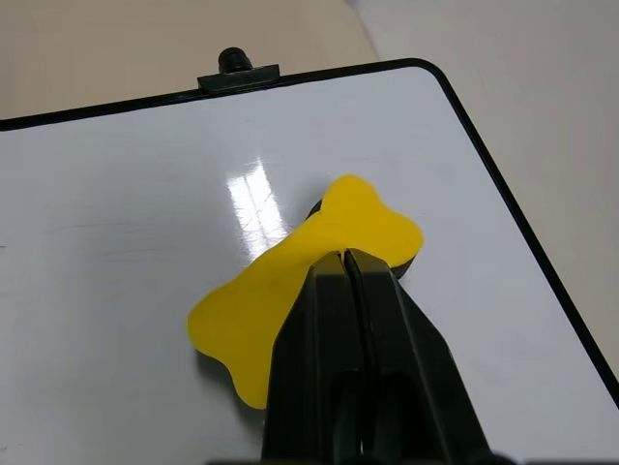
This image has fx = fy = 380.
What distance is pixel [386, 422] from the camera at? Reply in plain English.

The photo places pixel [386, 422] at a depth of 61mm.

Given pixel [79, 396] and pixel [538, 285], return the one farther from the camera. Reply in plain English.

Depth comparison of pixel [79, 396] and pixel [538, 285]: the farther is pixel [538, 285].

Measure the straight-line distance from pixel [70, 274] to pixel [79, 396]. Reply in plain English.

The 3D distance between pixel [70, 274] and pixel [79, 396] comes to 34mm.

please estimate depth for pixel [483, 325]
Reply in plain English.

Pixel [483, 325] is at a depth of 119mm.

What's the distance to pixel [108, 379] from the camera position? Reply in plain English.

Pixel [108, 379] is at a depth of 102mm.

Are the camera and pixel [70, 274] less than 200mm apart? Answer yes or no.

yes

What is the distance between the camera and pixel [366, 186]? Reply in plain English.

The camera is separated from pixel [366, 186] by 120mm.

